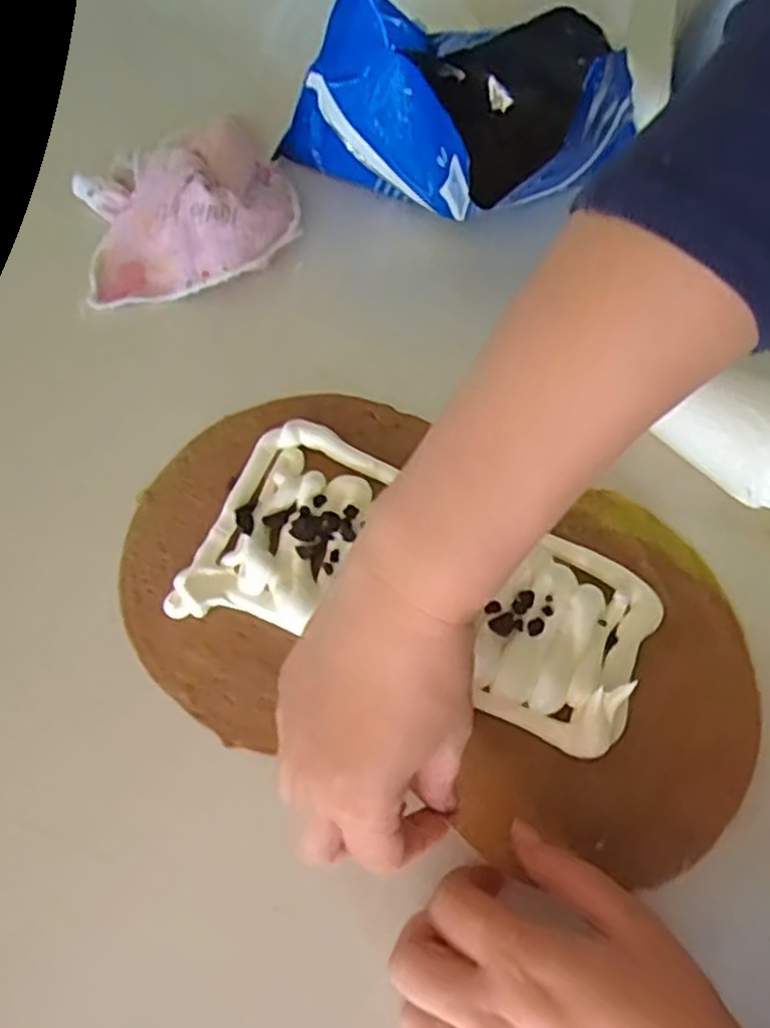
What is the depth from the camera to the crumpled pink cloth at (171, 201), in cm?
49.7
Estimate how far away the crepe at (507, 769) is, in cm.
39.3
